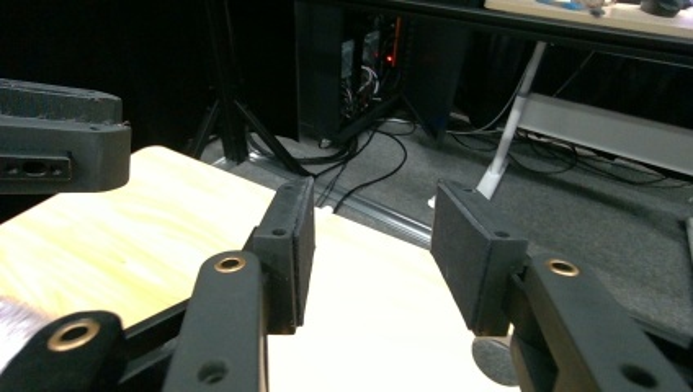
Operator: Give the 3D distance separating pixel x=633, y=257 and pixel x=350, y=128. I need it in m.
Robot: Approximately 1.210 meters.
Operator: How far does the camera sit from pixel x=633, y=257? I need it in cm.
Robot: Approximately 122.6 centimeters.
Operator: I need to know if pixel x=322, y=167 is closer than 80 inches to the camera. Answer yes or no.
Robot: Yes.
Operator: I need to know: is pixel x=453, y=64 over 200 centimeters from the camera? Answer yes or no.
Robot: No.
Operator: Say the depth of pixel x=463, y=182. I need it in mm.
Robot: Approximately 1540 millimeters.
